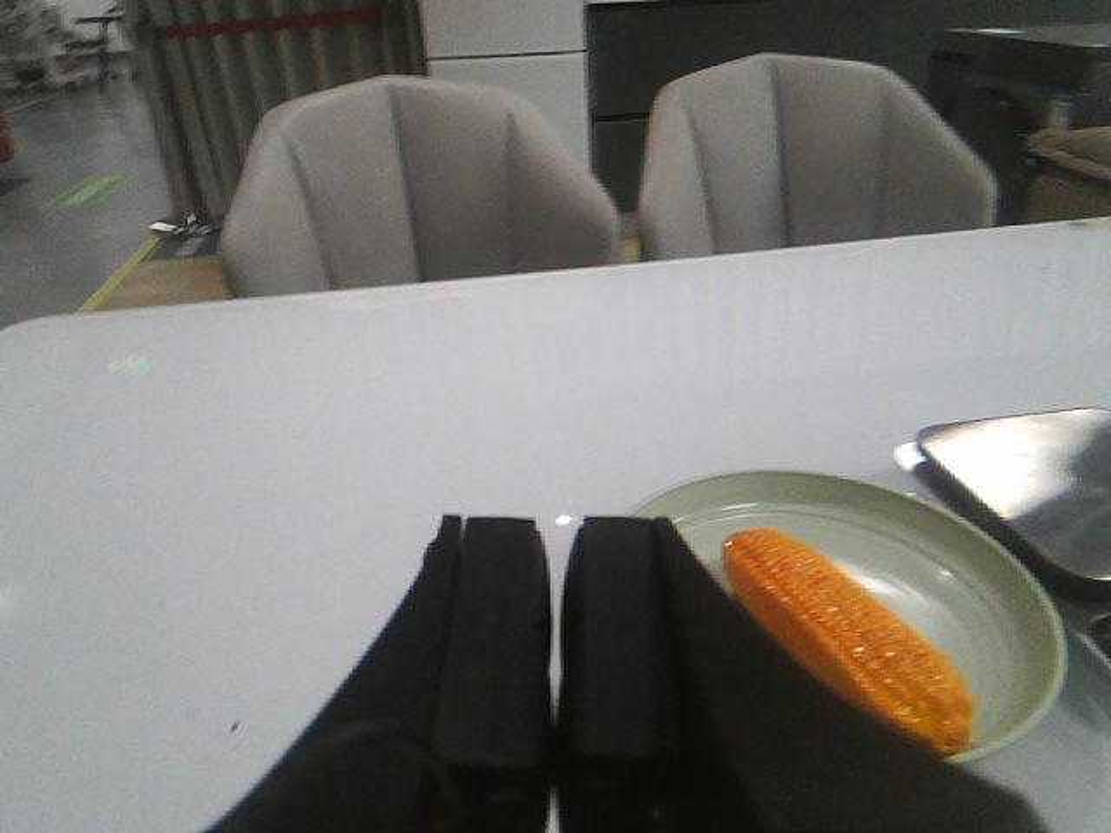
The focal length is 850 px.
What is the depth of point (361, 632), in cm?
41.7
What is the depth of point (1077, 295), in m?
0.776
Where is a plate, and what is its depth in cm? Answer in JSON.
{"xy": [920, 559], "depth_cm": 43.1}
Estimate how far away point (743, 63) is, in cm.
123.1
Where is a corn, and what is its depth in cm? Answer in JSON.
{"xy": [823, 616], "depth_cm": 35.2}
